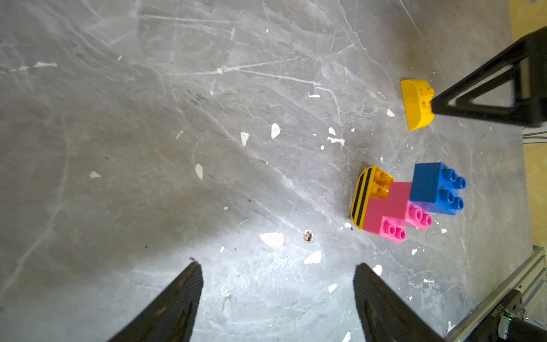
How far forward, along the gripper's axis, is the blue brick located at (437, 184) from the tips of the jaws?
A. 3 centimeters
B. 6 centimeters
B.
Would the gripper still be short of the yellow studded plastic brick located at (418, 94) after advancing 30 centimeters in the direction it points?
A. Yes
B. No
B.
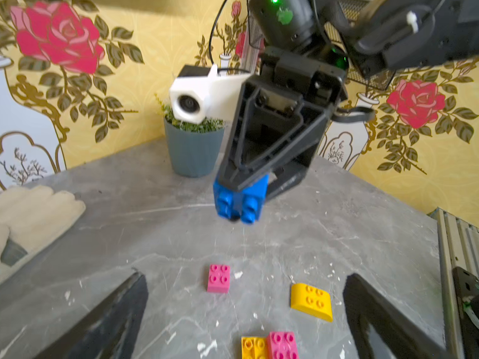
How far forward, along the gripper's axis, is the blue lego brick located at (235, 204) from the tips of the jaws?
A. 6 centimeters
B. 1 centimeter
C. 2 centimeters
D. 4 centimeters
A.
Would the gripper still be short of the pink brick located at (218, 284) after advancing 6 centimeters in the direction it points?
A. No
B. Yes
B.
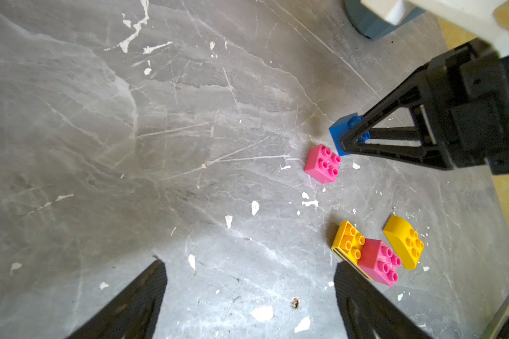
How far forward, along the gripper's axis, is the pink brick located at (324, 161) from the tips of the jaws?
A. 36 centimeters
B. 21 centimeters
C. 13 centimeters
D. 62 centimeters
C.
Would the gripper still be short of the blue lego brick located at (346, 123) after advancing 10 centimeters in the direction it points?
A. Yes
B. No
A.
